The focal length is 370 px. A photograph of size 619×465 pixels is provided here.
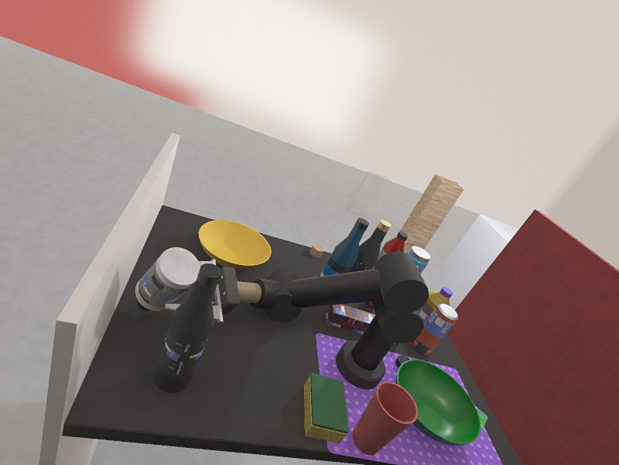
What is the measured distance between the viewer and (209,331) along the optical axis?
54.8 cm

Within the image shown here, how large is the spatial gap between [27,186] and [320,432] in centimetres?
242.2

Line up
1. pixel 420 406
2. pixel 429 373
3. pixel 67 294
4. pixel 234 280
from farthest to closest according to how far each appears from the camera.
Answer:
pixel 67 294 → pixel 429 373 → pixel 420 406 → pixel 234 280

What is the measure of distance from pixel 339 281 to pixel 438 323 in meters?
0.319

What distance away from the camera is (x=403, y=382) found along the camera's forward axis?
79.8 cm

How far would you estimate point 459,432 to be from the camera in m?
0.741

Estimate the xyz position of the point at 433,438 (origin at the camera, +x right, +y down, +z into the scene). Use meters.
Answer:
(0.227, 0.375, 0.680)

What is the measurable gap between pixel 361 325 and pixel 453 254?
4.412 feet

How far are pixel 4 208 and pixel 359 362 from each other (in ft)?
7.160

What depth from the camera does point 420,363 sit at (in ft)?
2.710

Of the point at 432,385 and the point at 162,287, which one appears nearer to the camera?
the point at 162,287

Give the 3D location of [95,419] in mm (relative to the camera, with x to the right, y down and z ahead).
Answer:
(-296, 258, 515)

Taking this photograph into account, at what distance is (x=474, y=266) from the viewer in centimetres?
187.7

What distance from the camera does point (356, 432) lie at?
2.114ft

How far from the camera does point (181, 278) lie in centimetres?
59.4

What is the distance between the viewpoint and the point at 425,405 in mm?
784

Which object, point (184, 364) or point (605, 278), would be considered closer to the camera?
point (184, 364)
